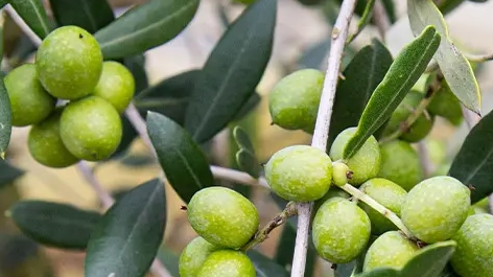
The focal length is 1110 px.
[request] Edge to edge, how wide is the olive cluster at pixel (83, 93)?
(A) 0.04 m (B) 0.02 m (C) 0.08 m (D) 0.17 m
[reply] (A) 0.04 m
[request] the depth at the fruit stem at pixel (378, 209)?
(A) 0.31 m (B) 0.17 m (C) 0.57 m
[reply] (A) 0.31 m
